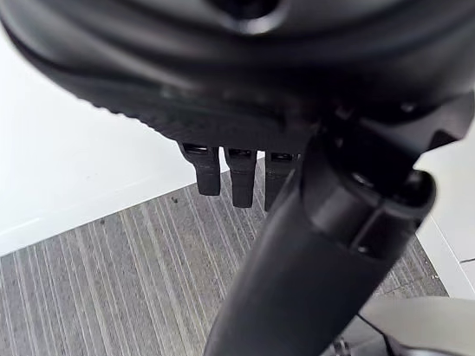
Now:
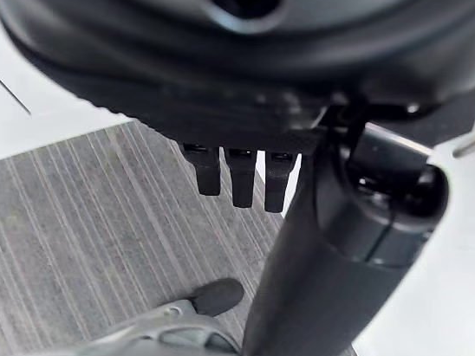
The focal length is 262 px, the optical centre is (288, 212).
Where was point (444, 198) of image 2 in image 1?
on the gripper
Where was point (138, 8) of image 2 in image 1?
on the gripper
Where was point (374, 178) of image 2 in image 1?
on the gripper
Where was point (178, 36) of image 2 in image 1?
on the gripper
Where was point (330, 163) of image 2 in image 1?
on the gripper
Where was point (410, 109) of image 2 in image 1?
on the gripper
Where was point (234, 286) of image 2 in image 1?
hidden
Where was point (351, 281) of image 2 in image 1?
on the gripper
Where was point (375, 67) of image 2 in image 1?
on the gripper
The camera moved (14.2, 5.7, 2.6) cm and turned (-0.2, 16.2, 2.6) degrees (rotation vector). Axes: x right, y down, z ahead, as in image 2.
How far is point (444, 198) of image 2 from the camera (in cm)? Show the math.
Same point in image 1: it moves with the camera, so can't triangulate
Estimated depth ~ 5.2 cm
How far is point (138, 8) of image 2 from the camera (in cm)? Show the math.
Same point in image 1: it moves with the camera, so can't triangulate
Estimated depth ~ 3.8 cm
